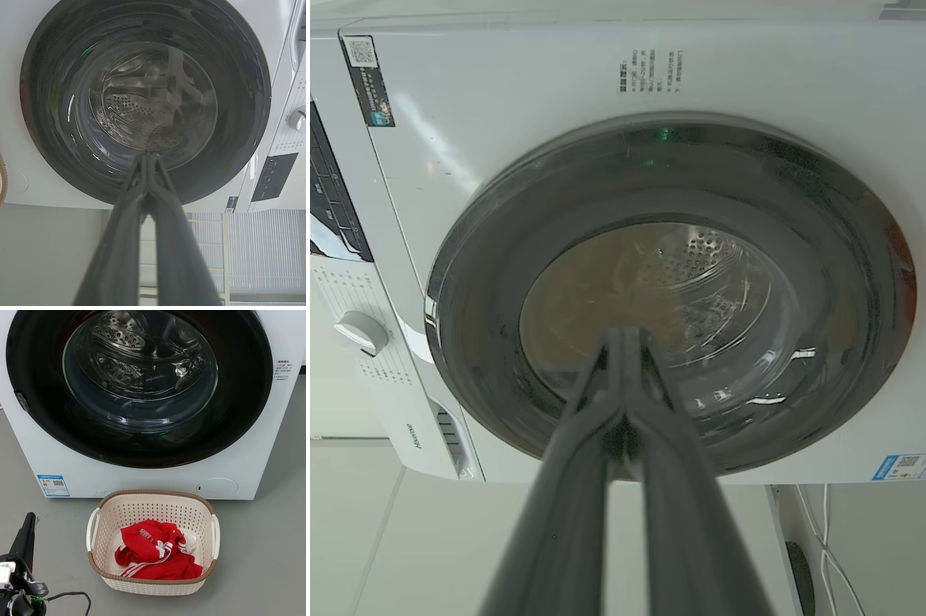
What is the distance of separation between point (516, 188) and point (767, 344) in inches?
13.83

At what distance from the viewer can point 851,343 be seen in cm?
48.8

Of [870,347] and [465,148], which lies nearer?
[465,148]

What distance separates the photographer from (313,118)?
38.0cm

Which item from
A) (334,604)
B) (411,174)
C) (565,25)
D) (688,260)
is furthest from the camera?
(334,604)

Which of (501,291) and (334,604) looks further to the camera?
(334,604)

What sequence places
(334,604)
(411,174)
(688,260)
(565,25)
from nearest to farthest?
(565,25)
(411,174)
(688,260)
(334,604)

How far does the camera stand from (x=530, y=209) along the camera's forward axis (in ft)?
1.259

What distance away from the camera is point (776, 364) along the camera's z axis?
22.08 inches

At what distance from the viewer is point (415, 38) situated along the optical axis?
0.340 metres

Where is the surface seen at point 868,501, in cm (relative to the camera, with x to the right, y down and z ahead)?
(53.6, 41.4, 99.8)

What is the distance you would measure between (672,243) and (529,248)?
6.27 inches

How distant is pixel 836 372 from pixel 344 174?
1.723 feet

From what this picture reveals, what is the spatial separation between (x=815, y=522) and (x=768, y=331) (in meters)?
0.973

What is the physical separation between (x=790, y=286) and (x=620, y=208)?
20.0 centimetres

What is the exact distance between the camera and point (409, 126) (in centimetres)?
38.1

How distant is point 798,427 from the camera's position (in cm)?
57.4

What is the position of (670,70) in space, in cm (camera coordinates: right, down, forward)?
(3.8, -17.6, 35.2)

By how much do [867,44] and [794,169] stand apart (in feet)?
0.327

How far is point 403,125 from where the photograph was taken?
0.380m

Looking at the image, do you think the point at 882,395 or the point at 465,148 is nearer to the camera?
the point at 465,148

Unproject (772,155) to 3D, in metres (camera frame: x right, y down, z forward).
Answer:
(0.115, -0.115, 0.354)

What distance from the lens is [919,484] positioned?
0.815 meters
